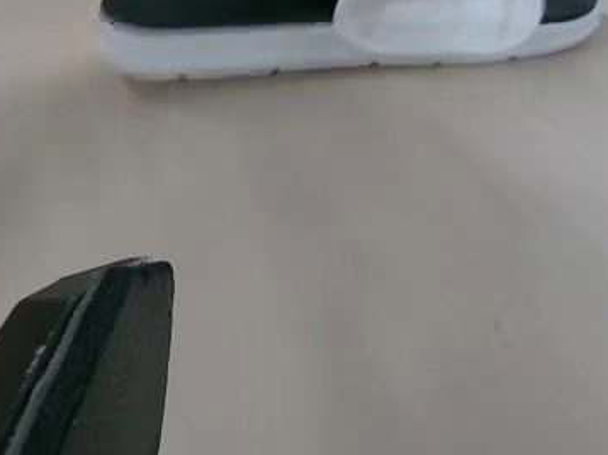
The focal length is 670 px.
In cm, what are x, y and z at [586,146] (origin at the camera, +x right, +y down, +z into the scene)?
(12.0, -3.4, 27.8)

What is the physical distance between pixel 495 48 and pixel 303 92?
100 mm

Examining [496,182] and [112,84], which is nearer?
[496,182]

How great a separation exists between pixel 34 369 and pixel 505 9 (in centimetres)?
30.9

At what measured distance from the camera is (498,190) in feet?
0.843

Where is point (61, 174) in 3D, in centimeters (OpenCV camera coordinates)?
(-9.8, -2.2, 27.2)

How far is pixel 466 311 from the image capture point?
0.211 meters

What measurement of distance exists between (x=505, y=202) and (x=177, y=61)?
16.4cm

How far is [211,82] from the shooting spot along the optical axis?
0.315 meters

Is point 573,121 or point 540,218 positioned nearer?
point 540,218

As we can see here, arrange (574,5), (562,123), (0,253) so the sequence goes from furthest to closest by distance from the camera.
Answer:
1. (574,5)
2. (562,123)
3. (0,253)

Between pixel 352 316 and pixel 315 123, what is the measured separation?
10.8 centimetres

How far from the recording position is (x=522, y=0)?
1.049 feet

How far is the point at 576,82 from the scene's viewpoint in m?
0.315

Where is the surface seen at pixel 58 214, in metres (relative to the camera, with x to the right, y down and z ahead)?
(-0.093, -0.005, 0.255)

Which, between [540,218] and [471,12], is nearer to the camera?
[540,218]

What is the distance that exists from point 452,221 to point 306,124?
0.082 meters

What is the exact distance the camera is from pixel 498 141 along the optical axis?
0.280 meters

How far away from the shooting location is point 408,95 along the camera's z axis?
0.998ft

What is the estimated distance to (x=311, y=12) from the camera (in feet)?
1.039

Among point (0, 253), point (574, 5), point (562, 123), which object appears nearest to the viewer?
point (0, 253)

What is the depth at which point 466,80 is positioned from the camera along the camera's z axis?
1.032ft

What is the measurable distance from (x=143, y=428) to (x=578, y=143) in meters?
0.247
